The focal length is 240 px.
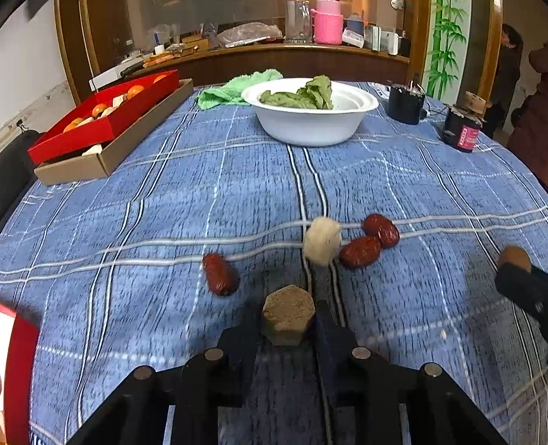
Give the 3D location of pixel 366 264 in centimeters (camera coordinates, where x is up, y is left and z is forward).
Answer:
(-2.5, -5.7, 13.6)

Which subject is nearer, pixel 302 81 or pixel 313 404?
pixel 313 404

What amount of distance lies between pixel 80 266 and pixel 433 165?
0.372 m

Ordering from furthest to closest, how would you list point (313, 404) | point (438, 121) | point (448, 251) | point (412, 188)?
1. point (438, 121)
2. point (412, 188)
3. point (448, 251)
4. point (313, 404)

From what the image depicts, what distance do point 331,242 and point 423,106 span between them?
0.366 meters

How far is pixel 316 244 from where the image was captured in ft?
0.436

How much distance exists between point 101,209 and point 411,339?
287 mm

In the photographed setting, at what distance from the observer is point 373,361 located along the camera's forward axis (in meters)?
0.066

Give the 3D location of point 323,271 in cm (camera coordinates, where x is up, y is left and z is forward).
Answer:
(-2.9, -3.0, 14.0)

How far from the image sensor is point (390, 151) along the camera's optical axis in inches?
9.51

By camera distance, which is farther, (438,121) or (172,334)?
(438,121)

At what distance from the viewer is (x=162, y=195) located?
205 mm

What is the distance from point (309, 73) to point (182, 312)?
2.226 ft

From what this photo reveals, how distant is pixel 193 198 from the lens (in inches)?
7.77

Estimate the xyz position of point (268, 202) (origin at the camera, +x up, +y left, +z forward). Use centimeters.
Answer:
(1.6, 0.4, 18.6)

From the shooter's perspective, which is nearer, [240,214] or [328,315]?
[328,315]

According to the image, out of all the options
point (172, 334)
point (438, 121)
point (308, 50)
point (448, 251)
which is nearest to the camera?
point (172, 334)

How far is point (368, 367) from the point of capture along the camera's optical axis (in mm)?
64

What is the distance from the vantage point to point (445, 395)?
0.043m

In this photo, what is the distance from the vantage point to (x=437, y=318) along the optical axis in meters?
0.110

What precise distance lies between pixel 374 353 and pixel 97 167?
1.100 ft

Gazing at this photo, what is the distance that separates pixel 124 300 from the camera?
131mm

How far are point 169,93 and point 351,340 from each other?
477mm
